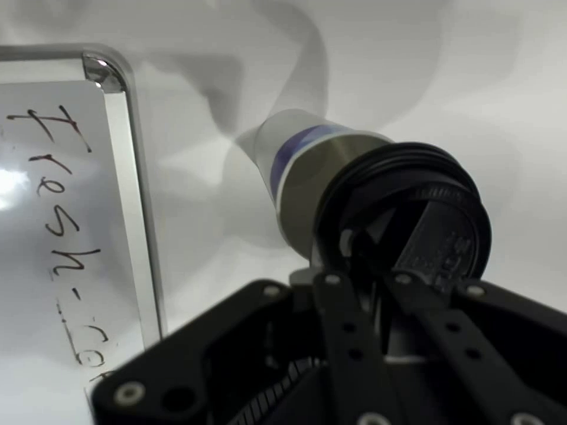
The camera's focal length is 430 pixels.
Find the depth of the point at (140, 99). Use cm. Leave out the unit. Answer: 24.6
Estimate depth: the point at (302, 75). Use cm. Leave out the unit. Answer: 26.9
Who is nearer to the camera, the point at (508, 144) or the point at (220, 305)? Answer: point at (220, 305)
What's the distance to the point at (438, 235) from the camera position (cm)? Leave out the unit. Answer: 16.6
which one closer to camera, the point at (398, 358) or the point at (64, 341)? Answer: point at (398, 358)
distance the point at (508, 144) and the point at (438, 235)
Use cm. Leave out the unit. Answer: 21.9
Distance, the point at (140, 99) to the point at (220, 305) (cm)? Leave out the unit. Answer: 17.3
